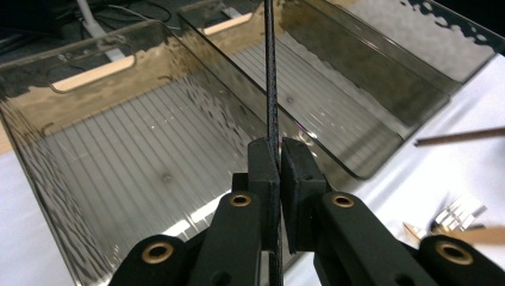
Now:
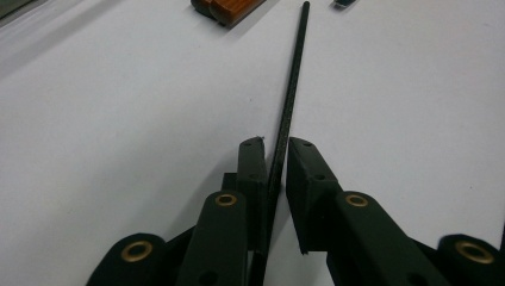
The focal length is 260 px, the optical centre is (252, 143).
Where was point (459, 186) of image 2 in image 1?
out of view
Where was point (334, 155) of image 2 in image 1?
out of view
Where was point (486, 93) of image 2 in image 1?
out of view
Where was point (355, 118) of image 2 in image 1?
out of view
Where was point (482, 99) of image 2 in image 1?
out of view
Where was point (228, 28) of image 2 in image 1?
out of view
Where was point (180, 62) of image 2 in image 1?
out of view
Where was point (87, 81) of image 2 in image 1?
out of view
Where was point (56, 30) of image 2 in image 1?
out of view
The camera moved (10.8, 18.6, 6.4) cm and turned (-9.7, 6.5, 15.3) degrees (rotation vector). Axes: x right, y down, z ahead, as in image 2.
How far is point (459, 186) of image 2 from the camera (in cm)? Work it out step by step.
In image 1: out of view, so can't triangulate
Depth ≈ 12.2 cm
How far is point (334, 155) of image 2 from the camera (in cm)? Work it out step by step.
In image 1: out of view, so can't triangulate
Depth ≈ 12.3 cm
